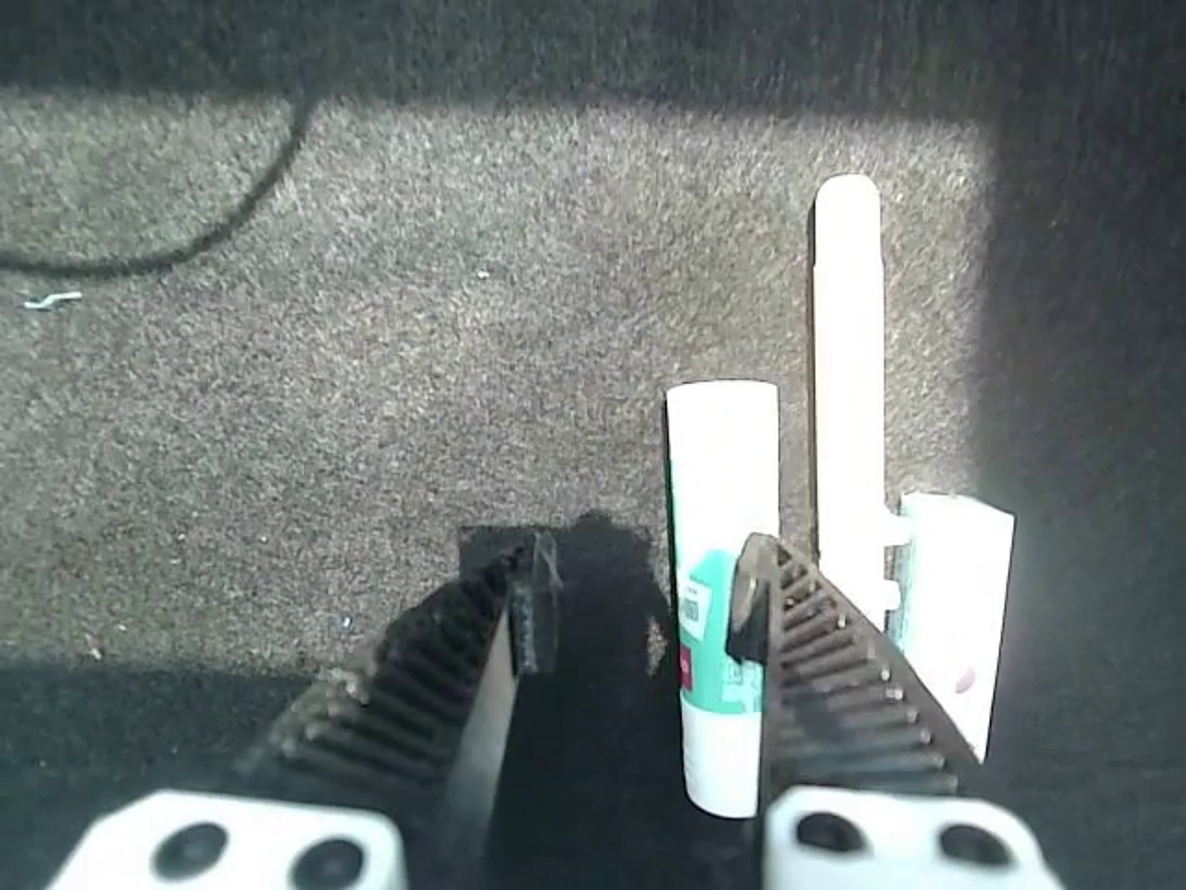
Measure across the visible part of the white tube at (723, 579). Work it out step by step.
Actual size ~ 8.2 cm
Opposite edges: (721, 381), (727, 816)
Size in pixels = sqrt((727 - 721)**2 + (816 - 381)**2) = 435 px
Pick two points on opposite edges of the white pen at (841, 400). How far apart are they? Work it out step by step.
Actual size ~ 1.3 cm
Opposite edges: (813, 402), (885, 399)
Size in pixels = sqrt((885 - 813)**2 + (402 - 399)**2) = 72 px
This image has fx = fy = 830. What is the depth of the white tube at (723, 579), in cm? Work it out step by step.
Depth = focal length * actual size / size in pixels = 830 * 8.2 / 435 = 15.6 cm
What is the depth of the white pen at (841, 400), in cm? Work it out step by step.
Depth = focal length * actual size / size in pixels = 830 * 1.3 / 72 = 15.0 cm
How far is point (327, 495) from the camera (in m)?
0.17
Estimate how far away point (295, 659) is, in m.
0.17
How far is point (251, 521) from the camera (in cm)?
16.7
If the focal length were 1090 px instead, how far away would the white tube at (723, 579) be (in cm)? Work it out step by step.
Depth = focal length * actual size / size in pixels = 1090 * 8.2 / 435 = 20.5 cm
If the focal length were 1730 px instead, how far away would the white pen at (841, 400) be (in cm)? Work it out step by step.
Depth = focal length * actual size / size in pixels = 1730 * 1.3 / 72 = 31.2 cm
